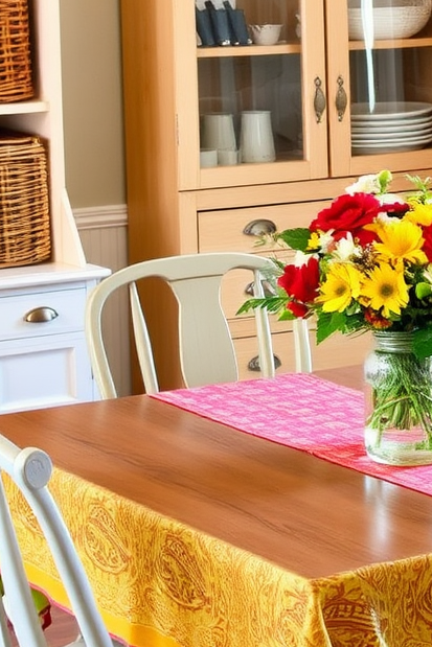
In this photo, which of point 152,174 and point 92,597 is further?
point 152,174

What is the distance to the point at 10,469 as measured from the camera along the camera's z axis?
6.68ft

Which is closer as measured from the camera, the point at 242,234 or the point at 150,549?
the point at 150,549

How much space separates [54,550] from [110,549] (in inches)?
14.8

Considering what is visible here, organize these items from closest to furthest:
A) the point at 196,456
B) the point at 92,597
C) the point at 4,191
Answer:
the point at 92,597
the point at 196,456
the point at 4,191

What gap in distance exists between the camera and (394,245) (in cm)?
236

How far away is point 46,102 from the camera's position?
14.1 feet

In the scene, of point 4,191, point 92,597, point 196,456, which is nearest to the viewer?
point 92,597

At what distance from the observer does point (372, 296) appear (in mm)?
2371

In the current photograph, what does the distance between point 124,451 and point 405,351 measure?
1.65 ft

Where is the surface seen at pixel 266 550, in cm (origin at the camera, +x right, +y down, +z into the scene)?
(6, 28, 217)

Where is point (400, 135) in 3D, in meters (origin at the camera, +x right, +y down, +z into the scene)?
(0.52, -0.53, 4.88)

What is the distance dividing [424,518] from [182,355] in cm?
118

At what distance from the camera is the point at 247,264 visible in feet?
11.1

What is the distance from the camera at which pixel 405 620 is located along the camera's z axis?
2115mm

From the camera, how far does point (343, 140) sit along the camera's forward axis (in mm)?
4776

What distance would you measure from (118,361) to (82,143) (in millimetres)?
616

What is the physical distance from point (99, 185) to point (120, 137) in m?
0.15

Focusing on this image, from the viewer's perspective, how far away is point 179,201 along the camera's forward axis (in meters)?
4.59

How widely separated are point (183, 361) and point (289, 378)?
0.31 metres

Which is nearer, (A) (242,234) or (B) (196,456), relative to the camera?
(B) (196,456)

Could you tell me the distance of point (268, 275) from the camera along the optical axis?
11.1 ft

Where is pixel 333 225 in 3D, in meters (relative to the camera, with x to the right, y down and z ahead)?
(0.16, -0.14, 2.44)
